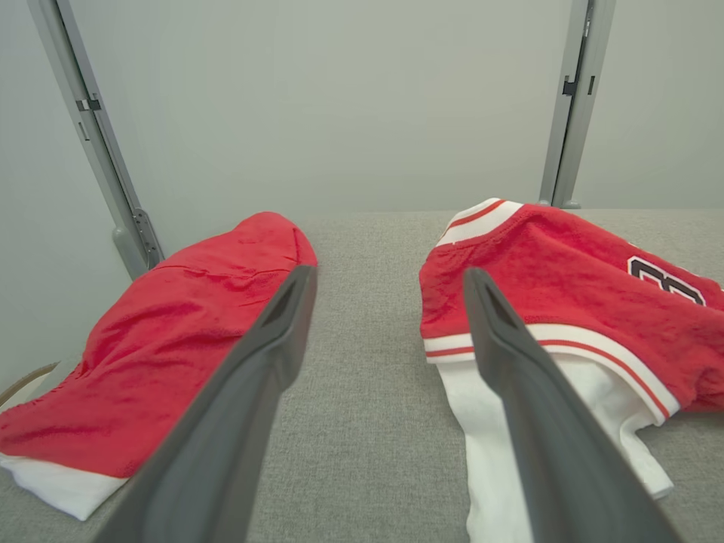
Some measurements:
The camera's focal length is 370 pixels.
The 3D distance between the garment at 575,309 and pixel 529,159 comes to 67.8cm.
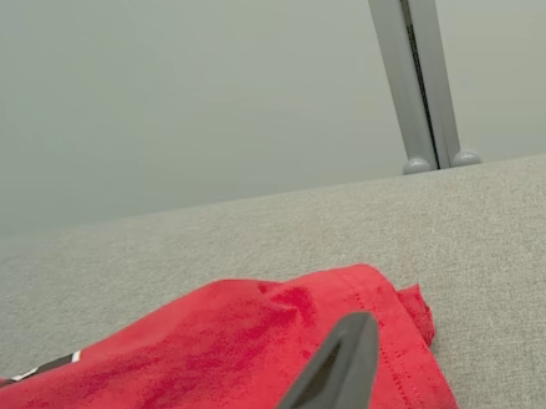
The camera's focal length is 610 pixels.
The 3D distance between pixel 535,188 and pixel 198,112 comes to 57.9cm.
